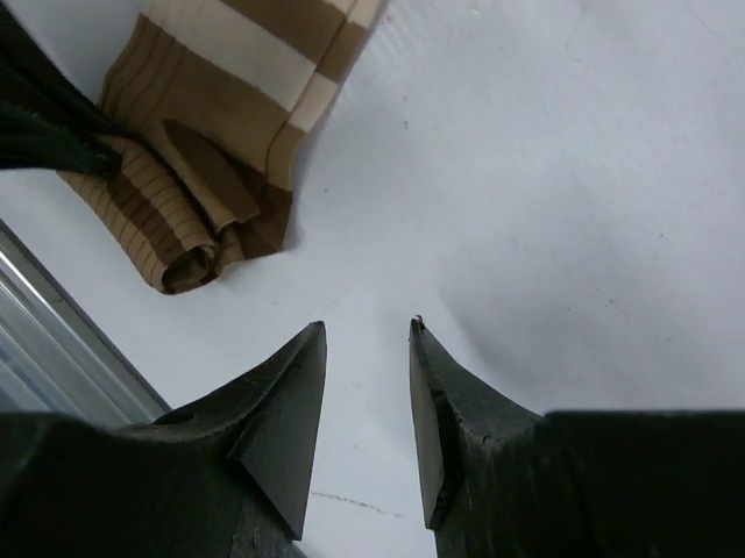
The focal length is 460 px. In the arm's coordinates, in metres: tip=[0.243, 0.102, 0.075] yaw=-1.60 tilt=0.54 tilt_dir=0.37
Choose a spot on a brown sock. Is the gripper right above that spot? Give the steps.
Brown sock: at (221, 81)
Going straight down, the gripper lands at: (406, 263)
Offset right in the picture ≈ -0.081 m
Offset up in the picture ≈ 0.079 m
Picture right, in the arm's axes = (cos(yaw), sin(yaw)) = (cos(-1.60), sin(-1.60)) = (-0.029, -1.000)
Picture up, in the arm's axes = (-sin(yaw), cos(yaw)) = (1.000, -0.029)
Move = offset right · picture right + offset up · picture up = -0.081 · (-0.029, -1.000) + 0.079 · (1.000, -0.029) = (0.081, 0.079) m
New position = tip + move = (0.243, 0.102) + (0.081, 0.079) = (0.324, 0.181) m
Length of the move = √(0.081² + 0.079²) = 0.113 m
Lined up (within 0.02 m)? 0.113 ≥ 0.02, so no
